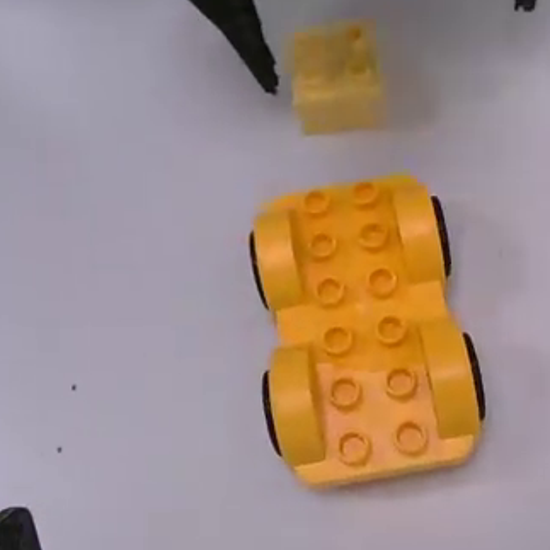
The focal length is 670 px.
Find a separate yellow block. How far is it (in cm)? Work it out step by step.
Position in the image: (338, 87)
Edges: (331, 27), (342, 130)
Size in pixels = √((342 − 331)² + (130 − 27)²) = 104 px
True size ≈ 3.8 cm
Depth = focal length × true size / size in pixels = 670 × 3.8 / 104 = 24.5 cm
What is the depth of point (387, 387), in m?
0.19
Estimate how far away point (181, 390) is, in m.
0.22
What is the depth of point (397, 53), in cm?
26.7
